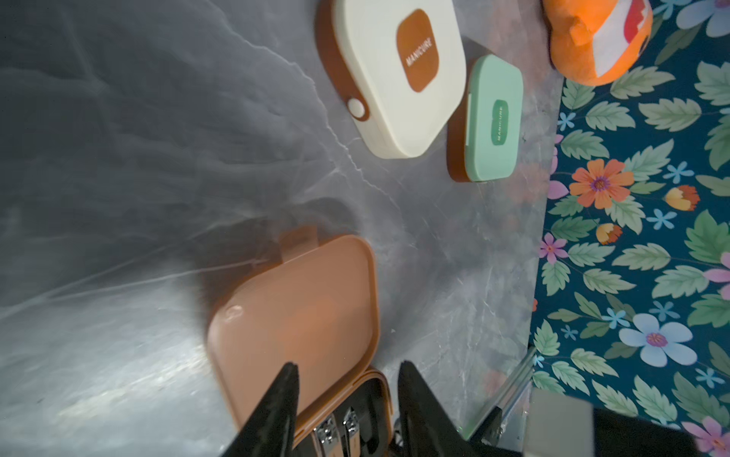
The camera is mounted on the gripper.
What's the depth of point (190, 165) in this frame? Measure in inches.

The camera is separated from point (190, 165) by 4.7 in.

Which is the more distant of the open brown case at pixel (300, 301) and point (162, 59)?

From the camera's viewpoint, the farther of the open brown case at pixel (300, 301) and point (162, 59) is the open brown case at pixel (300, 301).

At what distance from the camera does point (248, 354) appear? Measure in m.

In camera coordinates, point (248, 354) has a depth of 0.143 m.

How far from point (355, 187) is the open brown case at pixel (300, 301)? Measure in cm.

distance from the open brown case at pixel (300, 301) to point (355, 187) is roughly 8.2 cm

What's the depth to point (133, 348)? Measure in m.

Along the camera's viewing axis, point (133, 348) is 0.114 m out.

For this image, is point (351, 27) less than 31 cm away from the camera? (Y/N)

Y

